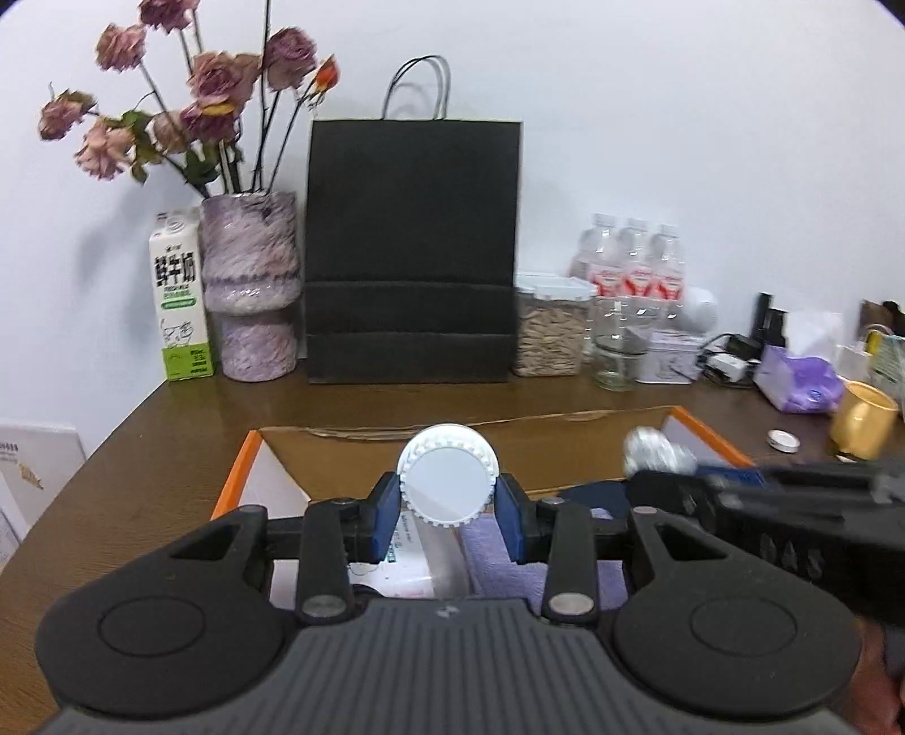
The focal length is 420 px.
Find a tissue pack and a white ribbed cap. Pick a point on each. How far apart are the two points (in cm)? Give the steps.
Tissue pack: at (798, 378), depth ≈ 45.6 cm
White ribbed cap: at (447, 475), depth ≈ 14.0 cm
Difference across the image ≈ 50.5 cm
Depth difference = 45.6 − 14.0 = 31.6 cm
Distance = √(difference across the image² + depth difference²) = √(50.5² + 31.6²) = 59.6 cm
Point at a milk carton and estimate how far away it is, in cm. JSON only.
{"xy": [177, 294], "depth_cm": 46.4}
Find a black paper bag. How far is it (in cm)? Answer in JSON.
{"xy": [412, 249], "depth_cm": 47.4}
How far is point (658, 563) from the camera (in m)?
0.067
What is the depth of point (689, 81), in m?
0.499
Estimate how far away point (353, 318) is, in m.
0.494
